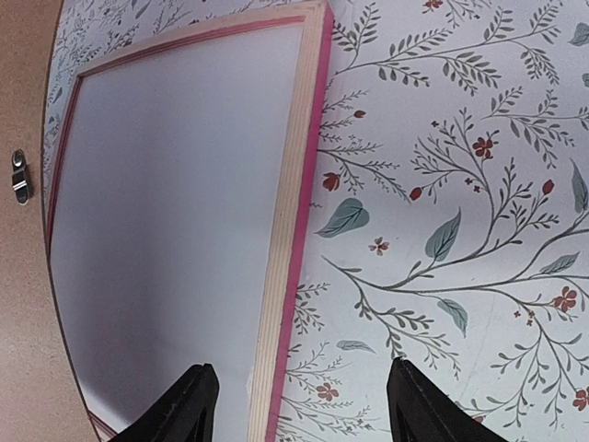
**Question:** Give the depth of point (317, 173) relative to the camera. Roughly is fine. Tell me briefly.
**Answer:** Point (317, 173) has a depth from the camera of 20 cm.

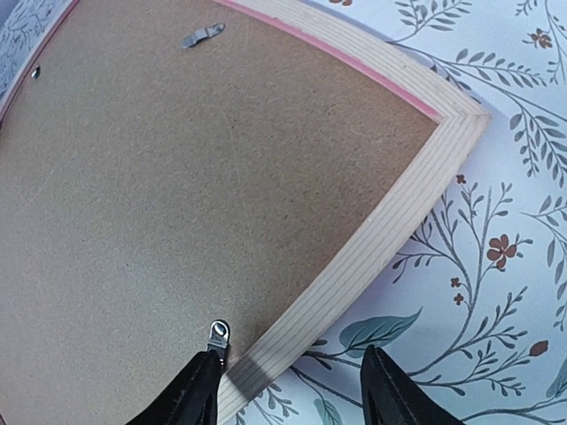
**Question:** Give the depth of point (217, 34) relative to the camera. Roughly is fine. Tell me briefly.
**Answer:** Point (217, 34) has a depth from the camera of 14 cm.

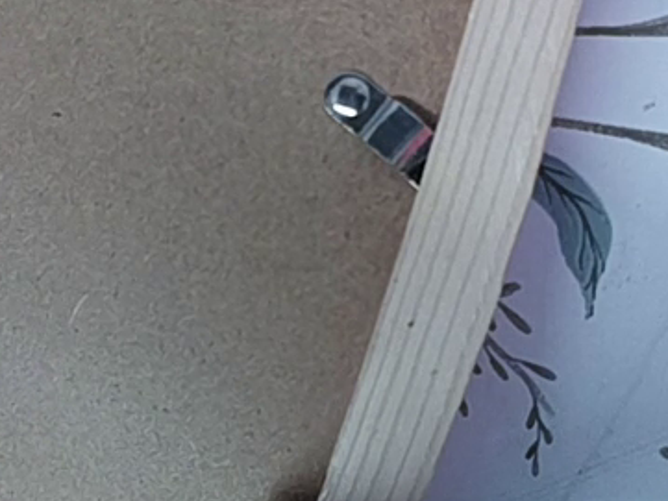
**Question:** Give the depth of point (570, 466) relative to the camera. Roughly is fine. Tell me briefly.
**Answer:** Point (570, 466) has a depth from the camera of 10 cm.

